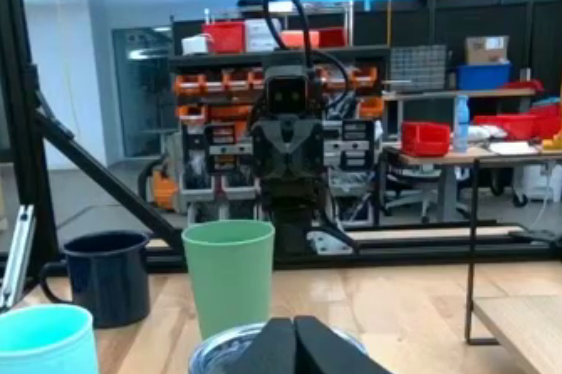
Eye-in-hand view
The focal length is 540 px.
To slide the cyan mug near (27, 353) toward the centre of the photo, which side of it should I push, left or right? Left.
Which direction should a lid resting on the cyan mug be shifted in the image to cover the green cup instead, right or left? Right.
